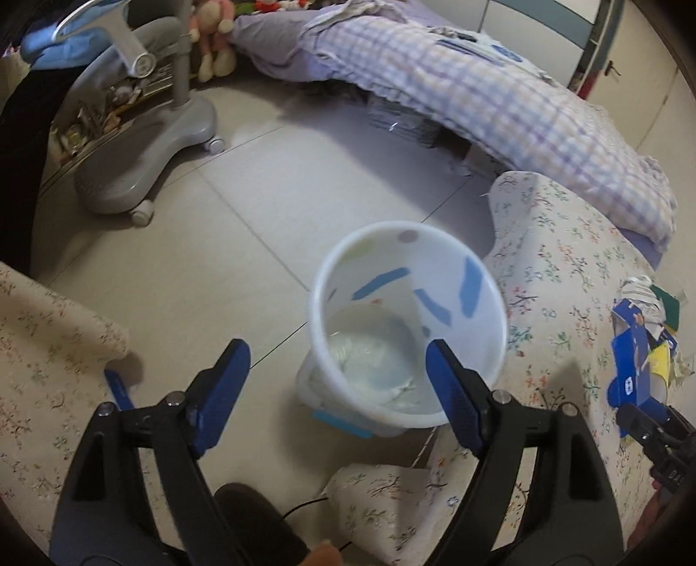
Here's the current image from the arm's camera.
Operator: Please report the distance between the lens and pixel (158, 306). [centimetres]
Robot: Pixel (158, 306) sits about 48.1 cm away.
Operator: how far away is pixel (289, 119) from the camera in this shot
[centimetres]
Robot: 85.1 cm from the camera.
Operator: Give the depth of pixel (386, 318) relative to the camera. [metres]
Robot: The depth is 0.383 m.
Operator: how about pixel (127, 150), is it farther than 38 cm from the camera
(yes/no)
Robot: yes
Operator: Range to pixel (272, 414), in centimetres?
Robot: Roughly 41.9 cm from the viewpoint.
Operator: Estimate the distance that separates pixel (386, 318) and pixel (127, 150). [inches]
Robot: Close to 34.8 in.
